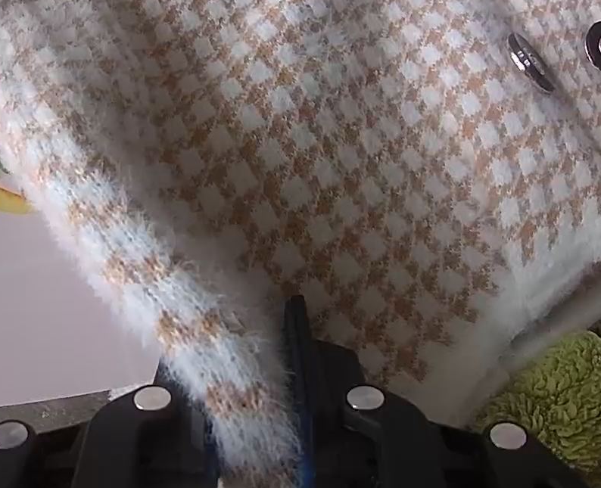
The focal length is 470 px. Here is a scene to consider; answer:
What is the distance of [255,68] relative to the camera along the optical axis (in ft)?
0.452

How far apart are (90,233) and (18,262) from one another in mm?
49

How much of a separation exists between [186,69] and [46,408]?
0.114m

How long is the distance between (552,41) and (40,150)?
7.36 inches

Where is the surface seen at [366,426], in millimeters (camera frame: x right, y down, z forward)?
(12, 33, 78)

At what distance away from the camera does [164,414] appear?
79 millimetres

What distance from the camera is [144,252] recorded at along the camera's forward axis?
0.096 m

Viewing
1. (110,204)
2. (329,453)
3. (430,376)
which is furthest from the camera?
(430,376)

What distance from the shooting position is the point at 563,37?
0.158 meters

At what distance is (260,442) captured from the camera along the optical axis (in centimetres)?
8.7

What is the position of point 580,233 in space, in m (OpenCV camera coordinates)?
(0.089, -0.001, 0.129)

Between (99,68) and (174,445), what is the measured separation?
0.345ft

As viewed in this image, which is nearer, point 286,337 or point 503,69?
point 286,337

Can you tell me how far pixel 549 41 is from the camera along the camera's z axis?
6.17 inches

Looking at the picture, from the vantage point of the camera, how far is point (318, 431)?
0.080 metres

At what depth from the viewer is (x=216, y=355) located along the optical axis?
91mm

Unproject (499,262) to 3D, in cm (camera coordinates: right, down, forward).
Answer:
(6.0, 0.6, 13.1)

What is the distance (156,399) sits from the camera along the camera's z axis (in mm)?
82

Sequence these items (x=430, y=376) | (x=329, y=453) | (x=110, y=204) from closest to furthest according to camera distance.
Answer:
(x=329, y=453) < (x=110, y=204) < (x=430, y=376)

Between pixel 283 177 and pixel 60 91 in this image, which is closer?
pixel 60 91

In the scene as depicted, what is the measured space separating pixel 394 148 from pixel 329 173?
2.3 centimetres

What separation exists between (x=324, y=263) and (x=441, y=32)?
0.305 feet
